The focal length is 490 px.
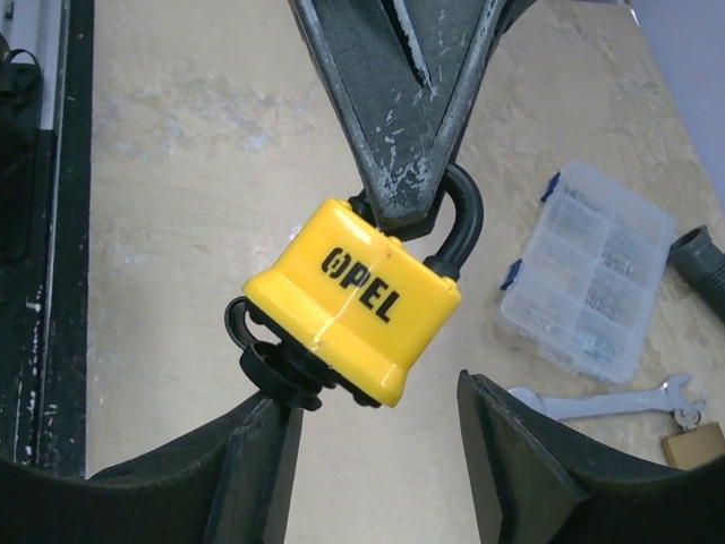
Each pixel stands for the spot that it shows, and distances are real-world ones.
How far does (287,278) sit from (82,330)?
0.355 m

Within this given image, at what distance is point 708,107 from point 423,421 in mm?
546

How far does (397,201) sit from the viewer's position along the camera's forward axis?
0.124 metres

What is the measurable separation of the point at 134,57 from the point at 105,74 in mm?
34

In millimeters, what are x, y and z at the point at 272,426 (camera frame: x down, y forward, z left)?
(32, 102, 19)

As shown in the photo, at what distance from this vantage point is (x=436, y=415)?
0.430m

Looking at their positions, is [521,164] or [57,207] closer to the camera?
[57,207]

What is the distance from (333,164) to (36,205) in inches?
10.50

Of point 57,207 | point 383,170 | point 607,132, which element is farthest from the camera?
point 607,132

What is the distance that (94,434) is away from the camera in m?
0.381

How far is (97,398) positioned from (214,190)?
0.205 m

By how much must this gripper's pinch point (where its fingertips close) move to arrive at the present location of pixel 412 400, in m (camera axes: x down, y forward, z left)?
(0.076, 0.286, -0.040)

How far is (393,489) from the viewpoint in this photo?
0.401m

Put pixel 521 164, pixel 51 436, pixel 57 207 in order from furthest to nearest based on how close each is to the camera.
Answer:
pixel 521 164
pixel 57 207
pixel 51 436

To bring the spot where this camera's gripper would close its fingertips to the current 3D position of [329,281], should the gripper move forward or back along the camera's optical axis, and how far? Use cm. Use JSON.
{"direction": "back", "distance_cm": 2.3}

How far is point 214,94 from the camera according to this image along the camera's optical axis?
0.515 meters

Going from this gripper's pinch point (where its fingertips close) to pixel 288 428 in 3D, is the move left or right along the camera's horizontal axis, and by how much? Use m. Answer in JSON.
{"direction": "left", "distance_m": 0.023}

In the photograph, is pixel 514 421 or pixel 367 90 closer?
pixel 514 421

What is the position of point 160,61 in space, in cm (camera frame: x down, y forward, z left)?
(-21.7, 51.8, 20.8)

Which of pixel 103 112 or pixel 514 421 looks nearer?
pixel 514 421

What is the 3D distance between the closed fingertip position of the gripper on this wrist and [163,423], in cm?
30.5

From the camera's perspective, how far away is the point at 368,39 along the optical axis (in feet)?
0.422

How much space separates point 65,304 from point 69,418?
93 millimetres

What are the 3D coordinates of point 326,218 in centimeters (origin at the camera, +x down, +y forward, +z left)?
(-1.4, 12.5, 0.9)

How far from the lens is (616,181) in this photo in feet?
1.871

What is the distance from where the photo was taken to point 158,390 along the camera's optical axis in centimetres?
40.0

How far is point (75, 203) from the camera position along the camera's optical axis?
447 mm
